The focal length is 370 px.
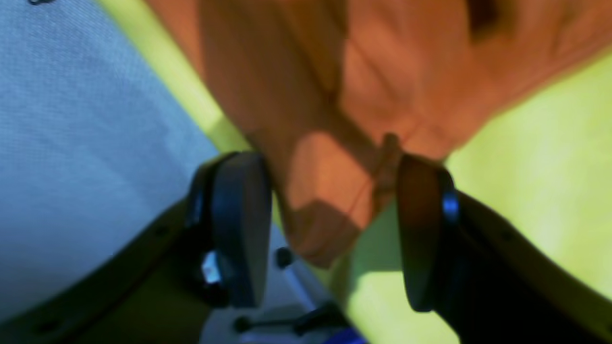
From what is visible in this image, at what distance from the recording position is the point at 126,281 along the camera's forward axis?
67 millimetres

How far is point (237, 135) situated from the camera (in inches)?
4.85

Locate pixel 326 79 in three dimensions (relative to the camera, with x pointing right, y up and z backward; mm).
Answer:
(6, 28, -114)

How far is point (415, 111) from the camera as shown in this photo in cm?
12.1

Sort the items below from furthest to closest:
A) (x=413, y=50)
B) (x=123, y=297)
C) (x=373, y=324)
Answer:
(x=373, y=324) > (x=413, y=50) > (x=123, y=297)

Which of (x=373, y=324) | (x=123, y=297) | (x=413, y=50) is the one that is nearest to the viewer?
(x=123, y=297)

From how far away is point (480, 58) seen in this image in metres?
0.113

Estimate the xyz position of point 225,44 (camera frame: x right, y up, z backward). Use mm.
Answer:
(-23, 38, -114)

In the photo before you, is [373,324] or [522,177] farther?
[373,324]

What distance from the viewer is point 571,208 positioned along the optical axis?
0.154 metres

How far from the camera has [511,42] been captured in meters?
0.109

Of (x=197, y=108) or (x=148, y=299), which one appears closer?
(x=148, y=299)

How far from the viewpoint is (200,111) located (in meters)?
0.124

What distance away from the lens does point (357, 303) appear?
0.190 meters

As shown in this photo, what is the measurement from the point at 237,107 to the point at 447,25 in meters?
0.068

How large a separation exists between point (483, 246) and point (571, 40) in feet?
0.262

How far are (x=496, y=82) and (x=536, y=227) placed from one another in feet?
0.273

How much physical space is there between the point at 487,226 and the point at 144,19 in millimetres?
107

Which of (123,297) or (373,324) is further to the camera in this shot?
(373,324)

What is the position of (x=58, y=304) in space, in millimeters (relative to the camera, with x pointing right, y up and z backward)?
(-40, -22, -62)

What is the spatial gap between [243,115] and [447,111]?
6.6cm

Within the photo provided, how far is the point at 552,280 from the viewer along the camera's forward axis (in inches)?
2.38

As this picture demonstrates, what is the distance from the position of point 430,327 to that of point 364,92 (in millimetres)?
154
